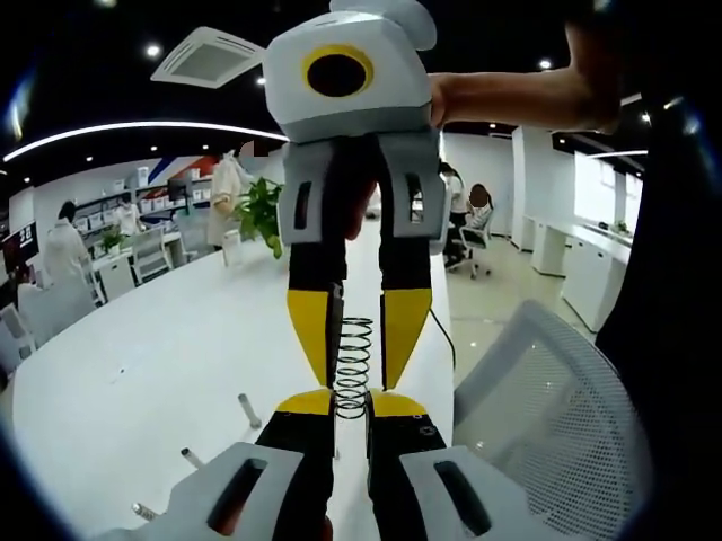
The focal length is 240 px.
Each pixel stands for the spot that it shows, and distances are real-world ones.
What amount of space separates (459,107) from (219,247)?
65.94 inches

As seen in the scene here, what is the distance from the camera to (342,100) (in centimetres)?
8.2

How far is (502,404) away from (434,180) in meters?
0.273

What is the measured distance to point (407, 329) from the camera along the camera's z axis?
100mm

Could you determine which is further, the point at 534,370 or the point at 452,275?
the point at 452,275

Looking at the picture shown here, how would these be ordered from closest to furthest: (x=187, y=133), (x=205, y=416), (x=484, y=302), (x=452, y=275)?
(x=205, y=416) → (x=484, y=302) → (x=452, y=275) → (x=187, y=133)

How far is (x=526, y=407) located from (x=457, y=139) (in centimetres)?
601.2

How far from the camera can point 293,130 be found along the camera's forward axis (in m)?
0.100

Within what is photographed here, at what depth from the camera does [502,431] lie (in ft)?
0.663

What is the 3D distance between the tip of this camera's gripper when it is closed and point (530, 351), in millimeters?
217

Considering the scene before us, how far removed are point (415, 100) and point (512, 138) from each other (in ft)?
18.619

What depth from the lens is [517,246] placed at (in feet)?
13.315

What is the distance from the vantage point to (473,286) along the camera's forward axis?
8.471 ft

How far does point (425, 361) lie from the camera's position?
0.367 metres

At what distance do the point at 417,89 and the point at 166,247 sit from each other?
3.414 metres

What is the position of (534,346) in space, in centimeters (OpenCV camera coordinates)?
(20.1, 7.3, 20.5)

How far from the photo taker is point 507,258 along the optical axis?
11.612ft

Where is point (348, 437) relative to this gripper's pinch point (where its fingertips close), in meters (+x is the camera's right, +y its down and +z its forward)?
(-0.012, 0.129, 0.127)

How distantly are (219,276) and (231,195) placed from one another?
34.33 inches

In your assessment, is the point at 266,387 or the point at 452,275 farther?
the point at 452,275

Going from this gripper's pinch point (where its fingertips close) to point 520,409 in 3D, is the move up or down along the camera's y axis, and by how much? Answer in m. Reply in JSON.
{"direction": "down", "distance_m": 0.089}

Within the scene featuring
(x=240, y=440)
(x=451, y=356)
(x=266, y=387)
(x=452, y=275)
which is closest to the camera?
(x=240, y=440)

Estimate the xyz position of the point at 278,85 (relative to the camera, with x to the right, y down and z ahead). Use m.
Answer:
(-0.033, -0.084, 0.072)

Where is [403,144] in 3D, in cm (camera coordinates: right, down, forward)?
(2.4, -6.9, 10.4)

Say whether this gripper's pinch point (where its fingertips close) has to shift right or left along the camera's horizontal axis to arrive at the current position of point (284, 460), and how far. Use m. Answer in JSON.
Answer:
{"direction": "left", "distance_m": 0.023}

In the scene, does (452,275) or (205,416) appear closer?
(205,416)

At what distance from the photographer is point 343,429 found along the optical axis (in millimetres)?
254
